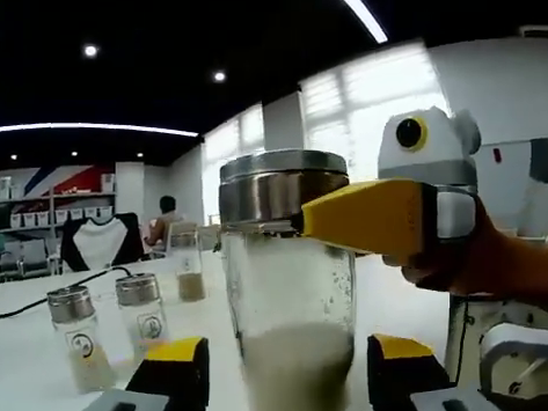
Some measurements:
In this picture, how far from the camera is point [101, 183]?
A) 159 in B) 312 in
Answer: A
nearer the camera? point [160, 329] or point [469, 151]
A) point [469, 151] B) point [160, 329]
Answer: A
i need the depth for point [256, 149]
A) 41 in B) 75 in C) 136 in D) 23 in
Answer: C
